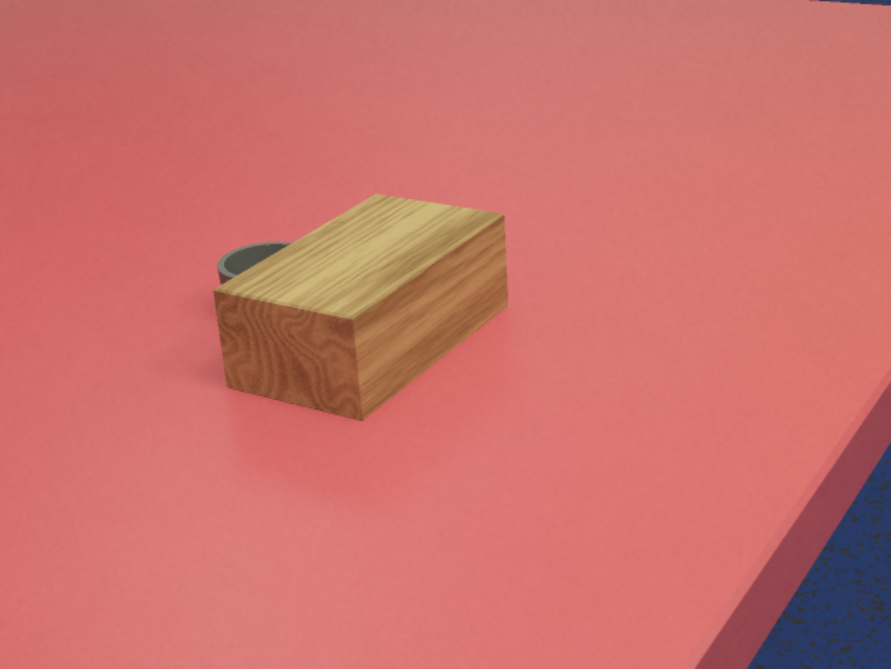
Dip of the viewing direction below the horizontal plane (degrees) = 25
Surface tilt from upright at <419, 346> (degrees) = 0
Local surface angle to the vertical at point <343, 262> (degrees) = 90
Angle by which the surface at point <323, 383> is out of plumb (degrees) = 0
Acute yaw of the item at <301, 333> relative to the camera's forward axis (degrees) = 33
